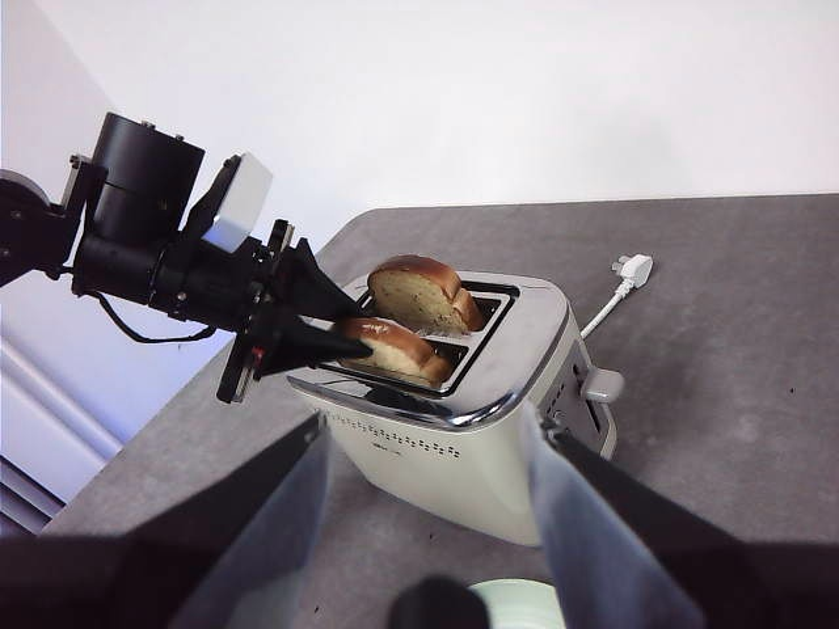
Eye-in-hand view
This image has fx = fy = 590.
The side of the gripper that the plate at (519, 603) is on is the right.
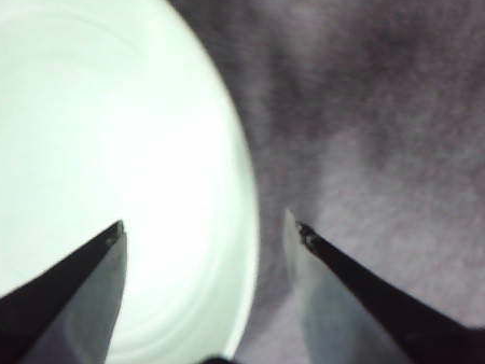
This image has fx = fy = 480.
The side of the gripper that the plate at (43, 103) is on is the left.
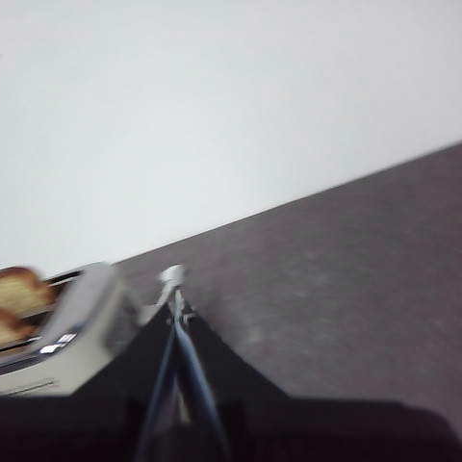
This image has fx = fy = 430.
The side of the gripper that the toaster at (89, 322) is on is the left.
